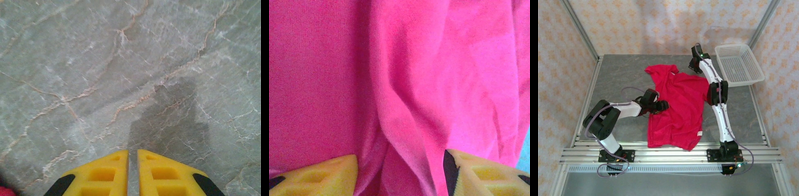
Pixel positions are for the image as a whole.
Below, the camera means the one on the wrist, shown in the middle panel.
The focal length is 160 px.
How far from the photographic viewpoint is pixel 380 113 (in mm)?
83

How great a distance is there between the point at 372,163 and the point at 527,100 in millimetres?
189

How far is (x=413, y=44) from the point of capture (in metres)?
0.089

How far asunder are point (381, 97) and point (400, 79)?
0.017 metres

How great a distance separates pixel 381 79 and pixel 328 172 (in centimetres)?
4.9

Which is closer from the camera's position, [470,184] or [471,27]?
[470,184]

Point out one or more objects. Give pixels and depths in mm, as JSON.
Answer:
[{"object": "inside-out t-shirt", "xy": [432, 81], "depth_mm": 104}]

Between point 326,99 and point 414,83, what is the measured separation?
49 millimetres

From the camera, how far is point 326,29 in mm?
72

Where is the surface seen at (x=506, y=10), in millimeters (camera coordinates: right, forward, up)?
(87, 127, 71)

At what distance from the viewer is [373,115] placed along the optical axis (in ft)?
0.281

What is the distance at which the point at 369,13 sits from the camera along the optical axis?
0.253 ft

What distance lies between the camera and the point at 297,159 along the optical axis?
7.3 centimetres

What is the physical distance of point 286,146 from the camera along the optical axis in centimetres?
7.0

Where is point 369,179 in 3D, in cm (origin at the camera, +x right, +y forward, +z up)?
(-1.6, 9.1, -4.6)

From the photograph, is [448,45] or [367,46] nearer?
[367,46]

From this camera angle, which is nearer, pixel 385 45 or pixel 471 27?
pixel 385 45

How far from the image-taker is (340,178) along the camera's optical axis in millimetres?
70
